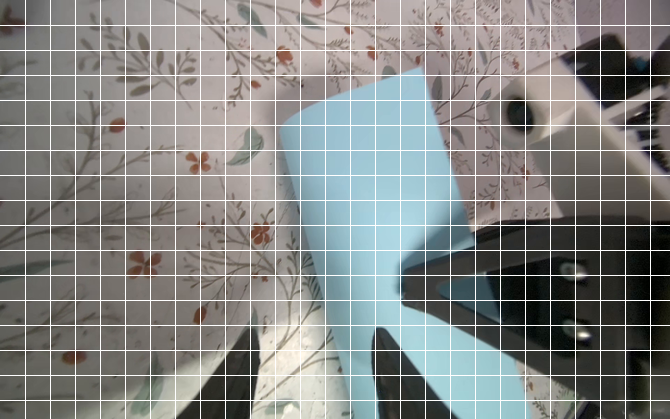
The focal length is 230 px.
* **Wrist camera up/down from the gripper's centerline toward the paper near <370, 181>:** up
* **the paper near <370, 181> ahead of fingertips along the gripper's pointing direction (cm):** 5
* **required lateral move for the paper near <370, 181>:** right
